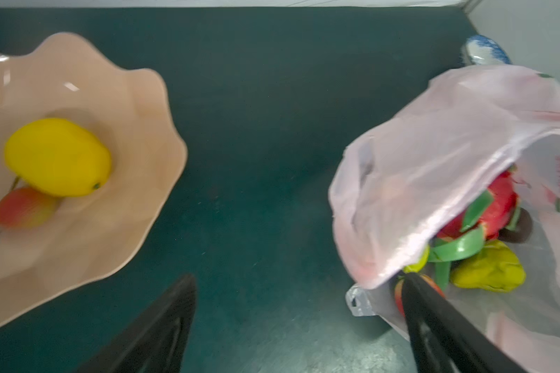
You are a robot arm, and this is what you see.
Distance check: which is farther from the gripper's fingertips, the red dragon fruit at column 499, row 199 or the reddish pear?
The red dragon fruit.
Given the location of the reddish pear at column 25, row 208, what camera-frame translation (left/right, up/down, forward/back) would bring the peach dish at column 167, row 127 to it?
10.7 cm to the left, 7.5 cm down, 4.3 cm back.
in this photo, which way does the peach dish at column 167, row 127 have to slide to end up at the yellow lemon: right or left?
Left.
